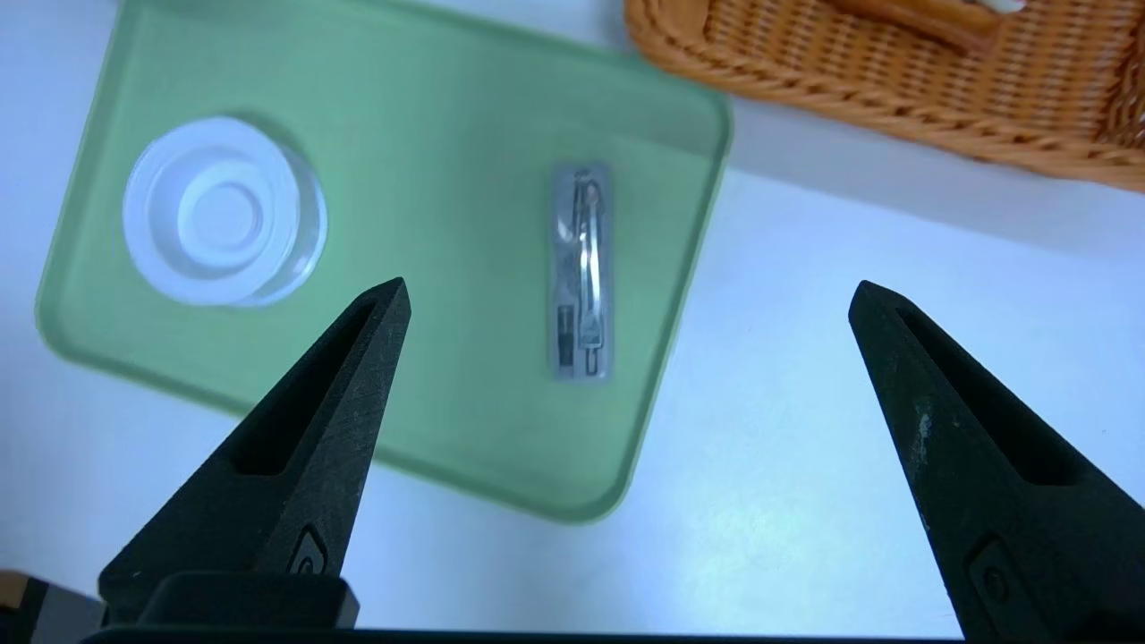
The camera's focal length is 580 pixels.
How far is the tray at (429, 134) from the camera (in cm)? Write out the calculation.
Actual size ≈ 39.1 cm
Opposite edges: (82, 136), (679, 315)
Apparent size = √((679 - 82)² + (315 - 136)²) = 623 px
Distance from the camera = focal length × actual size / apparent size = 580 × 39.1 / 623 = 36.4 cm
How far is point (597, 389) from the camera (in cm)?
33.9
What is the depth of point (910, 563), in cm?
32.5
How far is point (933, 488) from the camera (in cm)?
8.8
